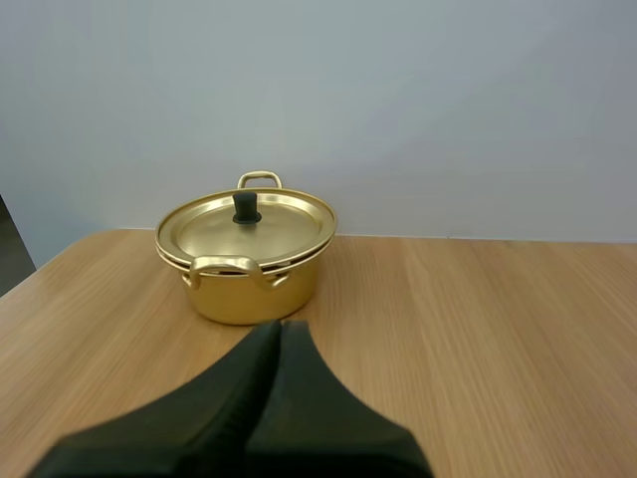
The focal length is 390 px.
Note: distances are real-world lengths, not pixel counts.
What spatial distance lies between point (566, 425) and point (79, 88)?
22.29 inches

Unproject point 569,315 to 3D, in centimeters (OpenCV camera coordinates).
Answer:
(22.8, 7.2, 35.7)

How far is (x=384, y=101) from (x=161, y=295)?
1.032ft

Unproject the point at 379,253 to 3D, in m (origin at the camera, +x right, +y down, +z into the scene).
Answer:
(0.064, 0.018, 0.460)

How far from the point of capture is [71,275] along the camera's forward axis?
42.7 cm

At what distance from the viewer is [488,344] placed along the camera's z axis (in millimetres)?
327

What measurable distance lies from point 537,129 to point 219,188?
38.2cm

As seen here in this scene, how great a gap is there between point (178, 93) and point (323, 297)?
28.2 cm

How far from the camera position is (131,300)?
1.267 ft

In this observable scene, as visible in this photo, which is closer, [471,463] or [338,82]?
[471,463]

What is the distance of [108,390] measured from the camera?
28.8 centimetres

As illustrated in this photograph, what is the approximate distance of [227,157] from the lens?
1.546 ft

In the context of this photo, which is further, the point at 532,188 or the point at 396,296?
the point at 532,188

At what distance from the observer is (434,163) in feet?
1.50

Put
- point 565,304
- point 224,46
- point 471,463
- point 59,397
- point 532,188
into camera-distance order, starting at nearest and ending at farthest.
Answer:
point 471,463
point 59,397
point 565,304
point 224,46
point 532,188

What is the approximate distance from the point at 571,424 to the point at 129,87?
521mm

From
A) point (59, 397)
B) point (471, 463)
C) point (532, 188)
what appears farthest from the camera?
point (532, 188)

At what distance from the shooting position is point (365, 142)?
0.45m

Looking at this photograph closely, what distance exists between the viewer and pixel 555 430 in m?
0.25

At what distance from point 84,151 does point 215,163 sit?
16.7cm

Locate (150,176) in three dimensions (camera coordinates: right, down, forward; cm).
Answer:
(-22.3, -7.8, 49.1)

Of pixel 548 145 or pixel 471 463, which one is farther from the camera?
pixel 548 145

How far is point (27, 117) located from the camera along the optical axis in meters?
0.46
